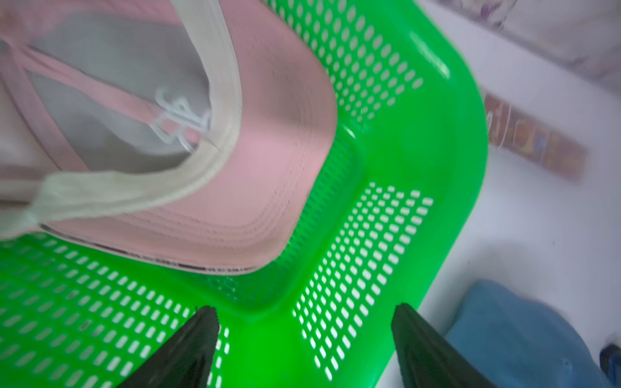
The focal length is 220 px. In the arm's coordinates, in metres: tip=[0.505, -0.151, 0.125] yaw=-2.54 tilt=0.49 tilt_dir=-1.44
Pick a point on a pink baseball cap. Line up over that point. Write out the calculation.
Pink baseball cap: pixel (268, 151)
Going straight down, the gripper lands at: (282, 256)
Offset right in the image ≈ -0.010 m
Offset up in the image ≈ 0.077 m
Image right, in the arm's axes = (cos(yaw), sin(yaw)) = (cos(-2.54), sin(-2.54)) = (-0.824, -0.566)
Image up, in the arm's axes = (-sin(yaw), cos(yaw)) = (0.566, -0.824)
Move = offset right · image right + offset up · image up = -0.010 · (-0.824, -0.566) + 0.077 · (0.566, -0.824) = (0.052, -0.058) m
Target = tip + move = (0.505, -0.151) + (0.052, -0.058) = (0.557, -0.209) m
Length of the move = √(0.052² + (-0.058)²) = 0.078 m
Lined up before the move (within 0.02 m)? 0.078 ≥ 0.02, so no
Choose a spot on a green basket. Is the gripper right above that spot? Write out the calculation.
Green basket: pixel (436, 168)
Going straight down, the gripper lands at: (282, 256)
Offset right in the image ≈ 0.103 m
Offset up in the image ≈ 0.063 m
Image right, in the arm's axes = (cos(yaw), sin(yaw)) = (cos(-2.54), sin(-2.54)) = (-0.824, -0.566)
Image up, in the arm's axes = (-sin(yaw), cos(yaw)) = (0.566, -0.824)
Move = offset right · image right + offset up · image up = 0.103 · (-0.824, -0.566) + 0.063 · (0.566, -0.824) = (-0.049, -0.110) m
Target = tip + move = (0.505, -0.151) + (-0.049, -0.110) = (0.456, -0.261) m
Length of the move = √((-0.049)² + (-0.110)²) = 0.120 m
Lined up (within 0.02 m)? 0.120 ≥ 0.02, so no
